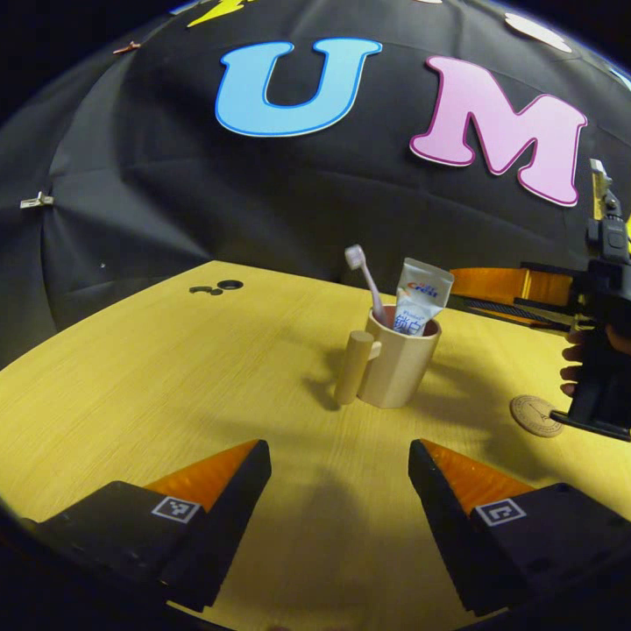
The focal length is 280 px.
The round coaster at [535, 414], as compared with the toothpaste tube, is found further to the right in the image.
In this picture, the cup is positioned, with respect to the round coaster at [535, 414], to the left.
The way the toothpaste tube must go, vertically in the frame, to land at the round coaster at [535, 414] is down.
